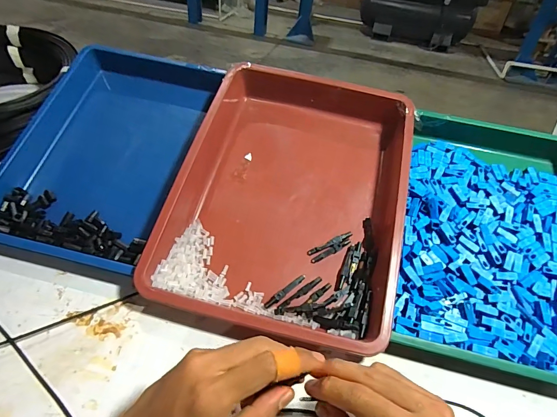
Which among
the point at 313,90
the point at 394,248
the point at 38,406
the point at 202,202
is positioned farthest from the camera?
the point at 313,90

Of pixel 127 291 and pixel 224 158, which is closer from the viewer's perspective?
pixel 127 291

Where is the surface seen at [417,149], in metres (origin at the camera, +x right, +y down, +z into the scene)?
(0.198, -0.083, 0.495)

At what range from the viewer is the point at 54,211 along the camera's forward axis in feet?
1.485

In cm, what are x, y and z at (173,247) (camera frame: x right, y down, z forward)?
(-12.1, 4.5, 41.1)

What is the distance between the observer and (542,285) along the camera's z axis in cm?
40.2

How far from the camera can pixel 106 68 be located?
56.5cm

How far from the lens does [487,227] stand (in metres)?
0.427

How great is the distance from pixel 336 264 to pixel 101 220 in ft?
0.972

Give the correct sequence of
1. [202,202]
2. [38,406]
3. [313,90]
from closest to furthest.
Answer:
[38,406] → [202,202] → [313,90]

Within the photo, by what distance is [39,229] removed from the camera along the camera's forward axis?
0.433 meters

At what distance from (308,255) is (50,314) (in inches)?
11.20

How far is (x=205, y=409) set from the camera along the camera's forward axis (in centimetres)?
21.5

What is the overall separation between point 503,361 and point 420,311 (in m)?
0.086

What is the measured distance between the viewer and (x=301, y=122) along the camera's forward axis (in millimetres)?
524

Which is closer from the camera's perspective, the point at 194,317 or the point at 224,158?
the point at 194,317

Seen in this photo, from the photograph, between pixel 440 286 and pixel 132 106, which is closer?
pixel 440 286

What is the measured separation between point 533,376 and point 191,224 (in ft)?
1.309

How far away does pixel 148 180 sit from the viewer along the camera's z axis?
1.564 ft

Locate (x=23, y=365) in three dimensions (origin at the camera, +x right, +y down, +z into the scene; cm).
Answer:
(-23.3, 14.3, 32.7)

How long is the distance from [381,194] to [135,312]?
329 mm

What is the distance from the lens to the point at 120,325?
0.369 meters

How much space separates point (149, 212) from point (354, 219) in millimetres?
264
